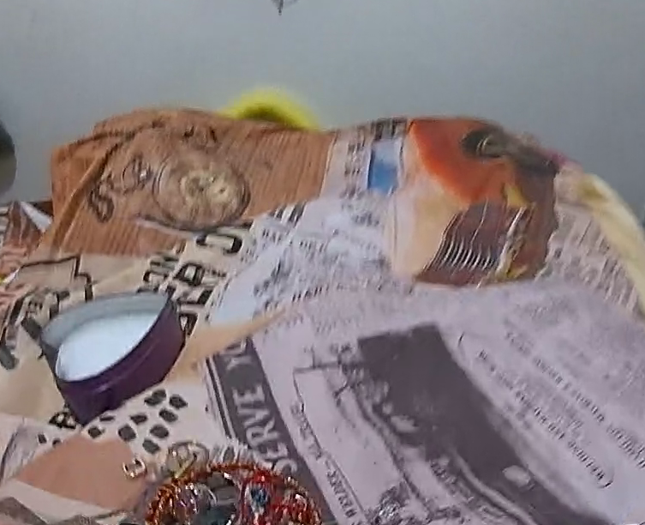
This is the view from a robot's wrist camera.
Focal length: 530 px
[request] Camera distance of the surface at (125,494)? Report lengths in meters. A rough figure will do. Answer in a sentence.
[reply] The estimated depth of the surface at (125,494) from the camera is 0.20 meters.
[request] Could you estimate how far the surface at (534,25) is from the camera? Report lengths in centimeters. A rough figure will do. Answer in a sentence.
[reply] The camera sees the surface at (534,25) at a depth of 128 centimeters.
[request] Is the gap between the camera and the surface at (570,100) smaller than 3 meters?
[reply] Yep.
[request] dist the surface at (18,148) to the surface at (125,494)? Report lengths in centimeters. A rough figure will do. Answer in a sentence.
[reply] The actual distance between the surface at (18,148) and the surface at (125,494) is close to 178 centimeters.
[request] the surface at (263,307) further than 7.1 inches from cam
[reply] Yep.
